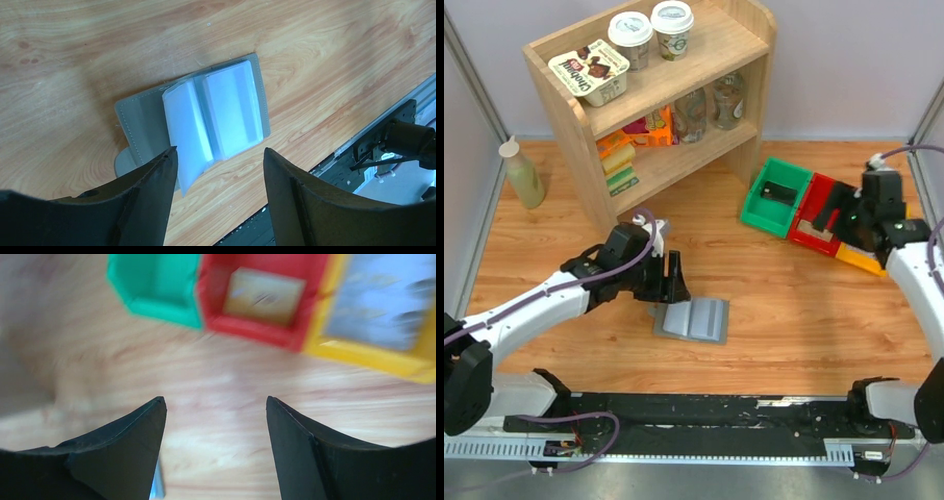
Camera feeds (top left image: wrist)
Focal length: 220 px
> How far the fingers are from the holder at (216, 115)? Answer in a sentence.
The holder at (216, 115) is 3.1 inches away.
